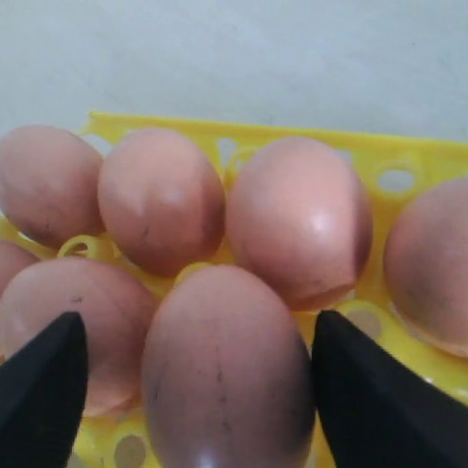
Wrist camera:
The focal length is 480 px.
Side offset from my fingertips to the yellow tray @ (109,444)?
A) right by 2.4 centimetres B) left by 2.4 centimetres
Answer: B
